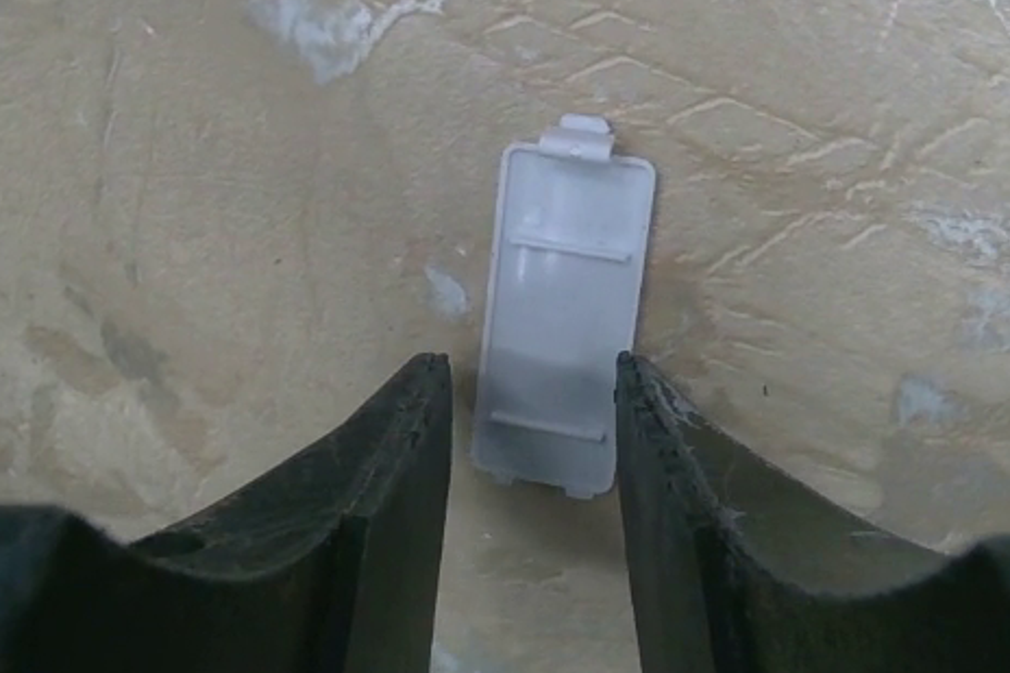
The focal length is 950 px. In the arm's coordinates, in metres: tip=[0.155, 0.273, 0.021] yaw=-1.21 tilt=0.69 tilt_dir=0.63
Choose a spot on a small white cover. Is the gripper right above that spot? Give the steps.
Small white cover: pixel (575, 199)
Going straight down, the gripper lands at: (540, 369)
Offset right in the image ≈ 0.006 m
Offset up in the image ≈ 0.029 m
Image right, in the arm's axes = (cos(yaw), sin(yaw)) = (cos(-1.21), sin(-1.21)) = (0.353, -0.936)
Image up, in the arm's axes = (-sin(yaw), cos(yaw)) = (0.936, 0.353)
Move = offset right * image right + offset up * image up = 0.006 * (0.353, -0.936) + 0.029 * (0.936, 0.353) = (0.029, 0.005) m
New position = tip + move = (0.155, 0.273) + (0.029, 0.005) = (0.184, 0.278) m
Length of the move = sqrt(0.029^2 + 0.005^2) = 0.029 m
Lined up (within 0.02 m)? 0.029 >= 0.02, so no
